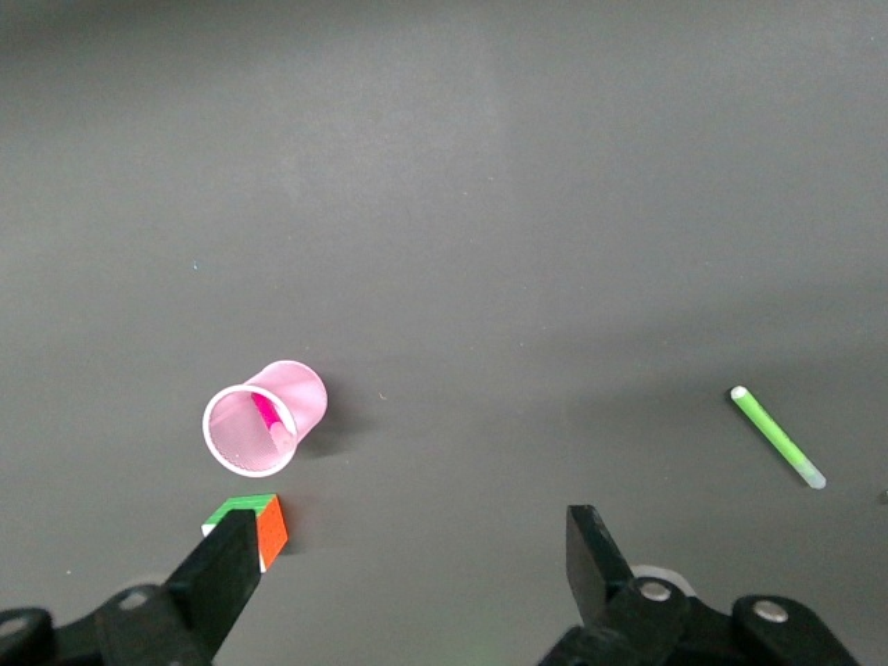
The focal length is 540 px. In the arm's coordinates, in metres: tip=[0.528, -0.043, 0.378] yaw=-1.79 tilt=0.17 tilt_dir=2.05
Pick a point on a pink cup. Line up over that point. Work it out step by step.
Pink cup: at (257, 419)
Spot straight below the gripper: (489, 325)
Offset right in the picture ~ -0.237 m
Offset up in the picture ~ -0.095 m
Picture right, in the arm's axes = (cos(yaw), sin(yaw)) = (cos(-1.79), sin(-1.79)) = (-0.217, -0.976)
Picture up, in the arm's axes = (-sin(yaw), cos(yaw)) = (0.976, -0.217)
Move = offset right * picture right + offset up * picture up = -0.237 * (-0.217, -0.976) + (-0.095) * (0.976, -0.217) = (-0.041, 0.252) m
Goal = tip + move = (0.528, -0.043) + (-0.041, 0.252) = (0.487, 0.209) m
Distance to move = sqrt((-0.041)**2 + 0.252**2) = 0.255 m
Already lined up (within 0.02 m)? 0.255 >= 0.02, so no
